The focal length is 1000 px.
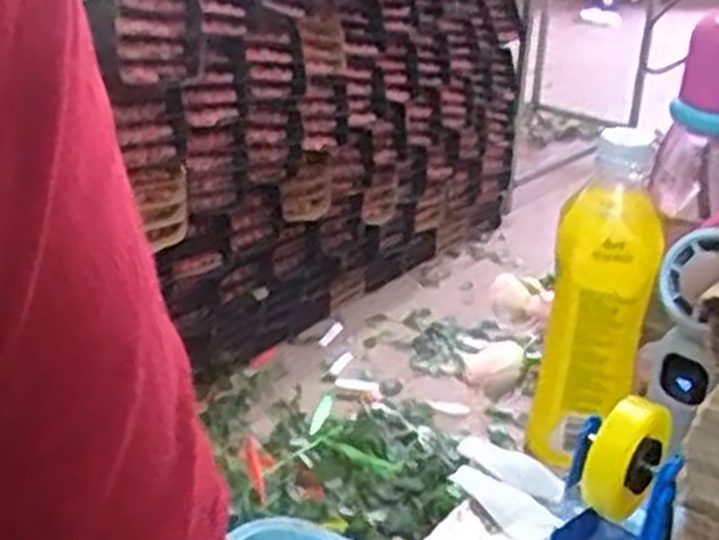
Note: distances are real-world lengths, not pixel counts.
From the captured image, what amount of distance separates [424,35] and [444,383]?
3.230ft

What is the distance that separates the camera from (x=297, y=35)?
2.158 m

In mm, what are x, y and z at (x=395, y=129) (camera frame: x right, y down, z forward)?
(100, -387, 2776)

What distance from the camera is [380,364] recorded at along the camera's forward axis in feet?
9.616

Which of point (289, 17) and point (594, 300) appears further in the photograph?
point (289, 17)

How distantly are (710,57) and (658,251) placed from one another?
0.403 feet

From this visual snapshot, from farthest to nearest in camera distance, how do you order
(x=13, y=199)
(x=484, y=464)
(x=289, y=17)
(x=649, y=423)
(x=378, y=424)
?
1. (x=378, y=424)
2. (x=289, y=17)
3. (x=484, y=464)
4. (x=649, y=423)
5. (x=13, y=199)

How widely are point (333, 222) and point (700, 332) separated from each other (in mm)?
2403

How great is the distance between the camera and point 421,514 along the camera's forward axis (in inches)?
78.15

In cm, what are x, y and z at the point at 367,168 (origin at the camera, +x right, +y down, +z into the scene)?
(2.1, -28.0, 277.3)

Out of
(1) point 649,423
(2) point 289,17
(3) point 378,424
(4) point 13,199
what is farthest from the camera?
(3) point 378,424

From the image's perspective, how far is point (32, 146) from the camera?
0.694ft

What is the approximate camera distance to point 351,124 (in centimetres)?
258.6

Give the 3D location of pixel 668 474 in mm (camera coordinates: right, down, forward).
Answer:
(147, 98, 485)

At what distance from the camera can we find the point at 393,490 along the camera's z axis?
2093 millimetres

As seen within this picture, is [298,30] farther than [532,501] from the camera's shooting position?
Yes

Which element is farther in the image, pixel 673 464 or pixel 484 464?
pixel 484 464

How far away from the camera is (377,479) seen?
214.8 centimetres

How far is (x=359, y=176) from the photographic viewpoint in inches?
110.18

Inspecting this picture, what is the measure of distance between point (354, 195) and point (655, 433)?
2449 mm

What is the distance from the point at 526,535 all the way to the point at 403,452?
1.657m

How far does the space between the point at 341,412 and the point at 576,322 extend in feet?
6.103

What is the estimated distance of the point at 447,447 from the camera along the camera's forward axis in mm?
2290
